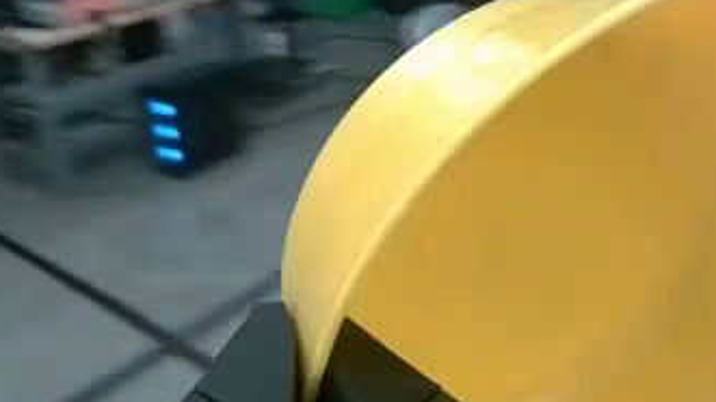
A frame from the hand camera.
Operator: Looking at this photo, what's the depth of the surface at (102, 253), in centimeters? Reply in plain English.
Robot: The camera sees the surface at (102, 253) at a depth of 273.4 cm.
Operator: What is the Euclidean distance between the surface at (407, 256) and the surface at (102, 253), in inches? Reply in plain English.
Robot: Measured in 3D, the distance from the surface at (407, 256) to the surface at (102, 253) is 110.6 in.
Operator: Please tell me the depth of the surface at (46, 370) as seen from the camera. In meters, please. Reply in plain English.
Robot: From the lens, the surface at (46, 370) is about 2.079 m away.
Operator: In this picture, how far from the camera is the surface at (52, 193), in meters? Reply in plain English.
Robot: From the lens, the surface at (52, 193) is about 3.312 m away.
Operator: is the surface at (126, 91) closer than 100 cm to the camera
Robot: no
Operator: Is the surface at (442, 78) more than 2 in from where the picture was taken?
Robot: yes
